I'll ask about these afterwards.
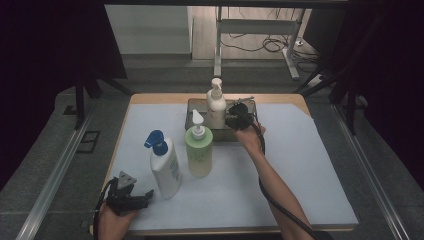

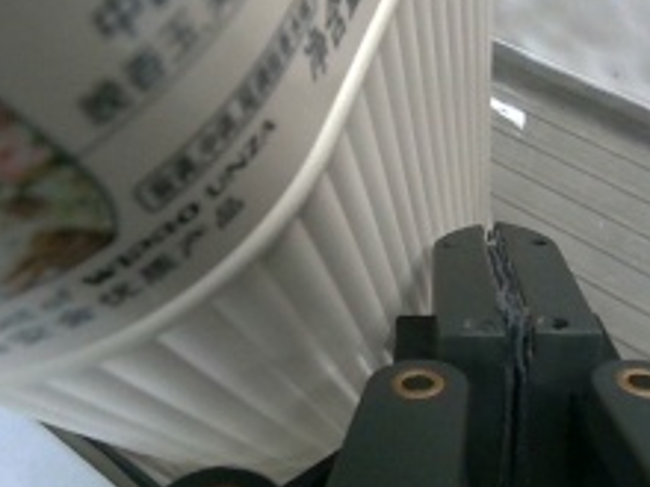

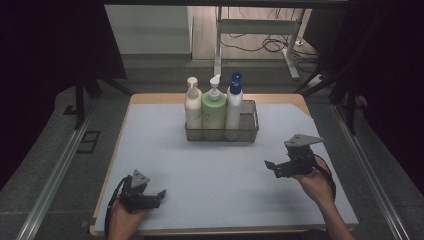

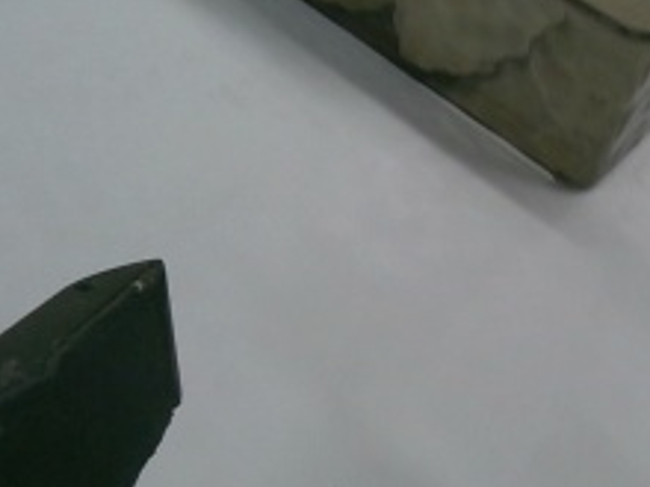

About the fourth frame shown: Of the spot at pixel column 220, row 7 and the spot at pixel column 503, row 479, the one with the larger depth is the spot at pixel column 220, row 7.
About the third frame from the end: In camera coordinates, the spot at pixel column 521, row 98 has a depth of 192 millimetres.
